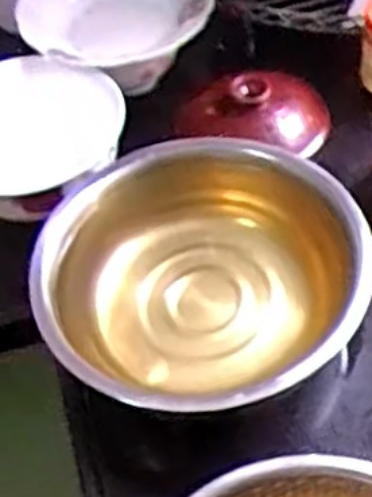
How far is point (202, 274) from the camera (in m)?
0.64
